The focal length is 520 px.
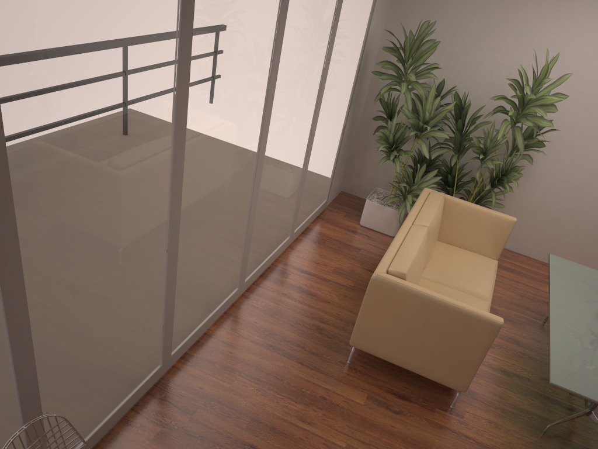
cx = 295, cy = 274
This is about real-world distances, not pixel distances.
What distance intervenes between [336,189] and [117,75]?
13.9 feet

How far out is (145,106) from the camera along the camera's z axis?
7.11 feet

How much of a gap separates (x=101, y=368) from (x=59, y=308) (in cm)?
59

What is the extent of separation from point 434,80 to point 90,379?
4.45 m

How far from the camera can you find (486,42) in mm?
4992

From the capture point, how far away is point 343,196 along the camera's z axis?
6189 millimetres

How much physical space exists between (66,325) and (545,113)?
3996 millimetres

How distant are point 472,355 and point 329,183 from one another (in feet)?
9.18

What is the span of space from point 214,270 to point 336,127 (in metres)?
2.25

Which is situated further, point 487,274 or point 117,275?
point 487,274

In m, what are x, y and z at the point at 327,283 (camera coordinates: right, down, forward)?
(0.29, 0.08, 4.60)

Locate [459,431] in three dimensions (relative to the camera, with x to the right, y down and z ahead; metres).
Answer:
(1.10, 1.05, 3.46)

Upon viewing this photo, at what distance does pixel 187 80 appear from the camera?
237cm

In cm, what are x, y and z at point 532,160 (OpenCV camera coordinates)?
(236, -114, 514)

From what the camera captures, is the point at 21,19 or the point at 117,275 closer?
the point at 21,19

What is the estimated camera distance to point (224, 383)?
3421 millimetres

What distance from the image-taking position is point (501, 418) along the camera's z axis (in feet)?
11.9

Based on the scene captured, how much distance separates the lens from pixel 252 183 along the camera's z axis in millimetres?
3570

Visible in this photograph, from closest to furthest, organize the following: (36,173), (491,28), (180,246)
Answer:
(36,173), (180,246), (491,28)

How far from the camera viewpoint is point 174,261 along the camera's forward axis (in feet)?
9.56

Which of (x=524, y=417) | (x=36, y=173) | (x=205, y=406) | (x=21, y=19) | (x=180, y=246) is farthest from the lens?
(x=524, y=417)

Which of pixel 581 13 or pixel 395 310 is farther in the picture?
pixel 581 13

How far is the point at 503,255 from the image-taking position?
18.7 feet
